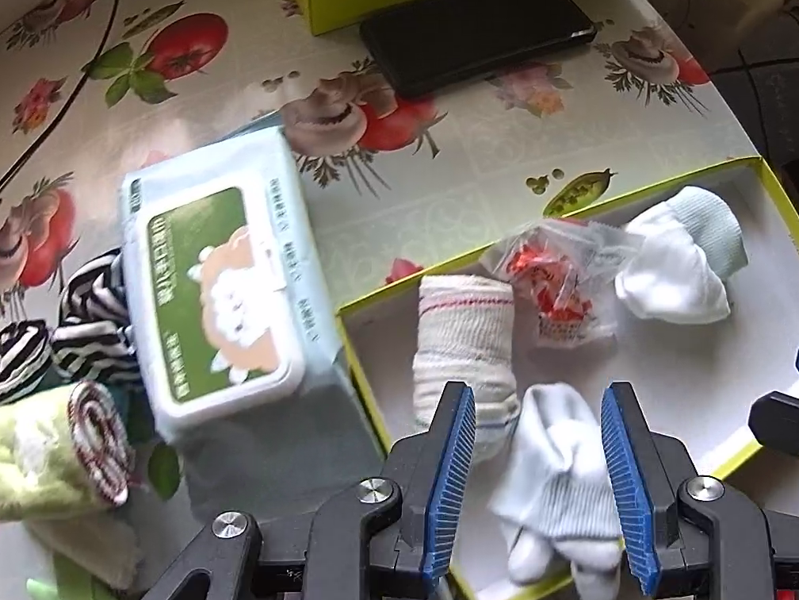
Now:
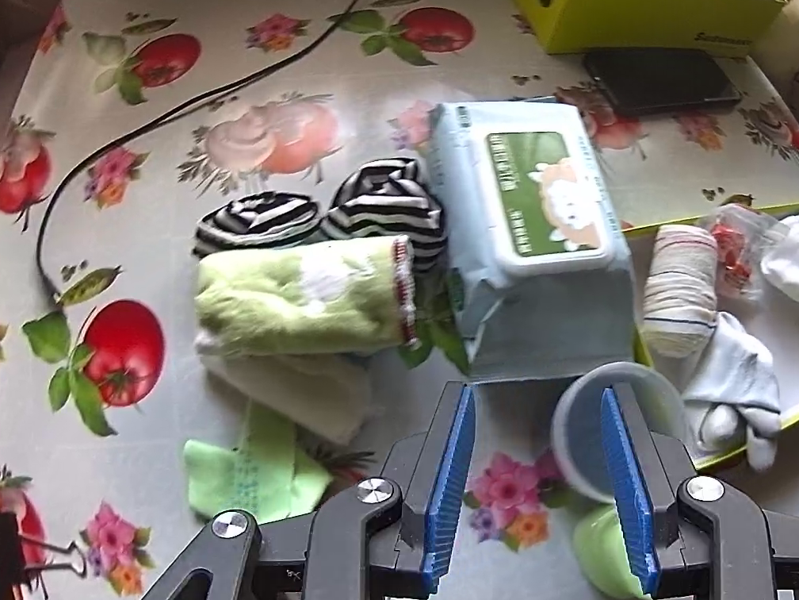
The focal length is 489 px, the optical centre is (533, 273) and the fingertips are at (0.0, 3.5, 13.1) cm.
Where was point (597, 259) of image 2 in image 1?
[276, 386]
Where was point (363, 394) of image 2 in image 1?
[120, 542]
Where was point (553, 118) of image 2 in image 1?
[242, 162]
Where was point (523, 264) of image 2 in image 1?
[181, 414]
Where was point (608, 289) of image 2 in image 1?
[313, 414]
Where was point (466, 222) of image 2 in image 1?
[139, 350]
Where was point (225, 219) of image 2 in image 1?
out of view
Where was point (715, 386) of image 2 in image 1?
[519, 504]
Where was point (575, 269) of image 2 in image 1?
[250, 406]
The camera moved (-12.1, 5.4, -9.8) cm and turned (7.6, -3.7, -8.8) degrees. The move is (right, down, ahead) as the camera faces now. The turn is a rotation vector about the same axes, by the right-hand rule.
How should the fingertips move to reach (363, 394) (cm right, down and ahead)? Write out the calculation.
In image 1: (120, 542)
Lens distortion: too large to triangulate
Depth by eye ≈ 23.5 cm
Right of the camera ≈ -8.7 cm
Down from the camera ≈ 6.2 cm
From the fingertips = (right, down, depth) - fingertips = (-8.7, 6.2, 23.5) - (0.0, 3.5, 13.1) = (-8.7, 2.7, 10.4) cm
Would closing now pinch that exact spot? no
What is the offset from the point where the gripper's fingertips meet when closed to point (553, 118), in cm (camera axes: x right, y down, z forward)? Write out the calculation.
In image 1: (242, 162)
Lens distortion: too large to triangulate
Depth by eye ≈ 29.1 cm
Right of the camera ≈ 1.2 cm
Down from the camera ≈ -9.5 cm
From the fingertips = (right, down, depth) - fingertips = (1.2, -9.5, 29.1) - (0.0, 3.5, 13.1) = (1.2, -13.0, 16.0) cm
Would closing now pinch that exact spot? no
